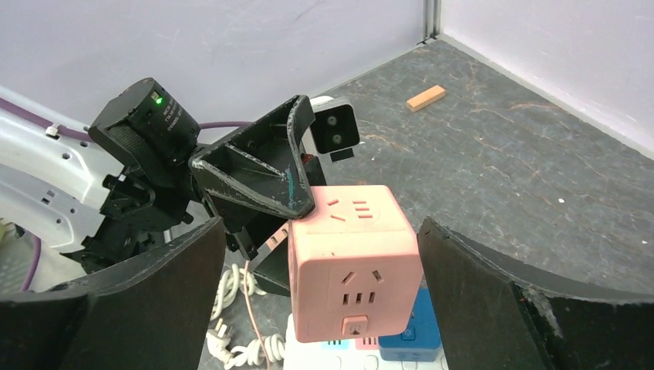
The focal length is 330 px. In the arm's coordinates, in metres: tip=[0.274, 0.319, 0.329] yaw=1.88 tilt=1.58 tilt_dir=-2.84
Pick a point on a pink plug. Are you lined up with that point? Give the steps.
Pink plug: pixel (355, 267)
Where the gripper would land if it went straight down: (324, 231)
Gap right in the picture ≈ 0.013 m
Gap up in the picture ≈ -0.017 m
Picture right, in the arm's axes = (cos(yaw), sin(yaw)) = (cos(1.88), sin(1.88)) = (-0.304, 0.953)
Picture up, in the arm's axes = (-sin(yaw), cos(yaw)) = (-0.953, -0.304)
Move = gap right × picture right + gap up × picture up = 0.013 × (-0.304, 0.953) + (-0.017) × (-0.953, -0.304) = (0.012, 0.018) m
Target = tip + move = (0.274, 0.319) + (0.012, 0.018) = (0.286, 0.337) m
Length of the move = √(0.012² + 0.018²) = 0.022 m
Lined up (within 0.02 m)? 0.022 ≥ 0.02, so no
